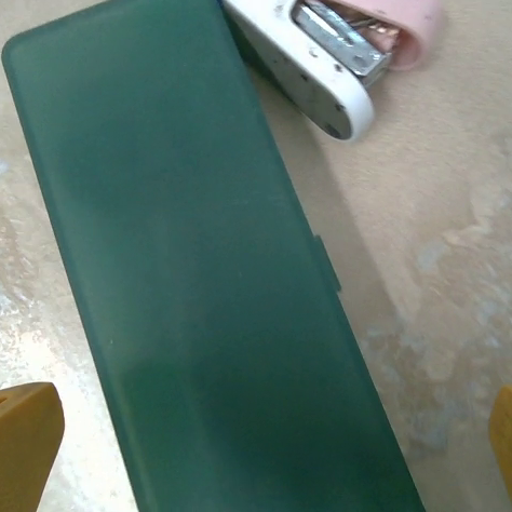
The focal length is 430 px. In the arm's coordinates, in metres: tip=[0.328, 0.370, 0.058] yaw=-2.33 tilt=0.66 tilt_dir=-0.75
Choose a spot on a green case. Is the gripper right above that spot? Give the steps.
Green case: at (178, 232)
Where the gripper would land: (276, 391)
Error right in the image ≈ -0.026 m
Error up in the image ≈ 0.042 m
Image right, in the arm's axes = (cos(yaw), sin(yaw)) = (cos(-2.33), sin(-2.33)) = (-0.688, -0.725)
Image up, in the arm's axes = (-sin(yaw), cos(yaw)) = (0.725, -0.688)
Move = error right · image right + error up · image up = -0.026 · (-0.688, -0.725) + 0.042 · (0.725, -0.688) = (0.048, -0.010) m
Goal = tip + move = (0.328, 0.370) + (0.048, -0.010) = (0.376, 0.360) m
Length of the move = √(0.048² + (-0.010)²) = 0.049 m
Lined up (within 0.02 m)? 0.049 ≥ 0.02, so no
